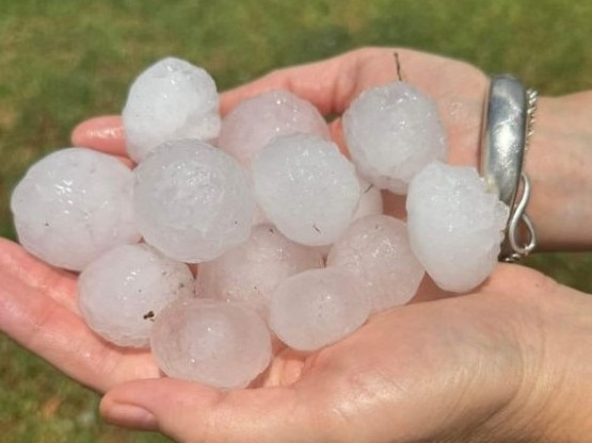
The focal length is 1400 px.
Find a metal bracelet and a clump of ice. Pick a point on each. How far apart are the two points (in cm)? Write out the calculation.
Metal bracelet: pixel (510, 160), depth ~ 45.6 cm
Clump of ice: pixel (454, 225), depth ~ 42.9 cm
Difference across the image ~ 3.0 cm
Depth difference = 45.6 - 42.9 = 2.7 cm
Straight-line distance = sqrt(difference across the image**2 + depth difference**2) = sqrt(3.0**2 + 2.7**2) = 4.0 cm
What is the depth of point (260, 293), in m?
0.44
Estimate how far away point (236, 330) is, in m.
0.42
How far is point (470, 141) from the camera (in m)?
0.48
